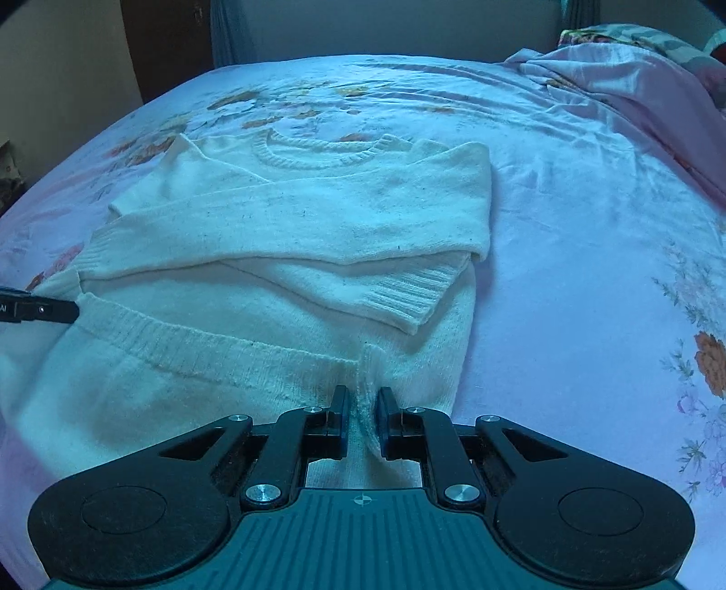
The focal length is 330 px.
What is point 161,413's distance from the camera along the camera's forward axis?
14.2cm

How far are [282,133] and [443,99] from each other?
0.273 m

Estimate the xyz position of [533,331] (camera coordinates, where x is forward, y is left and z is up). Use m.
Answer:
(0.180, -0.100, -0.011)

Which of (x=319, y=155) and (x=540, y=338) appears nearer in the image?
(x=540, y=338)

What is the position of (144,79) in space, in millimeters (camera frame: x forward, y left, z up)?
(1725, 1663, 1795)

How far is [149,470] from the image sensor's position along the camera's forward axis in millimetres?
55

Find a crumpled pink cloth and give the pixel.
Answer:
(626, 77)

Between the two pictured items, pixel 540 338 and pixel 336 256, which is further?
pixel 336 256

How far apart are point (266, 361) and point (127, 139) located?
737 millimetres

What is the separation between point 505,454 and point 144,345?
19.5 centimetres

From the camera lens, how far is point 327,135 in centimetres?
37.8

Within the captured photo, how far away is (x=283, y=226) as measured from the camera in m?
0.243

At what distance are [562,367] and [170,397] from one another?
0.686ft

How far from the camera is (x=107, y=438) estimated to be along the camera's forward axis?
5.18 inches

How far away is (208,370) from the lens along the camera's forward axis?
0.157m

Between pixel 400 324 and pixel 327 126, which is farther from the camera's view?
pixel 327 126

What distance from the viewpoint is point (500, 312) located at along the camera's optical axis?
0.190m

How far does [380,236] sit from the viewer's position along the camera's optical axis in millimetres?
228
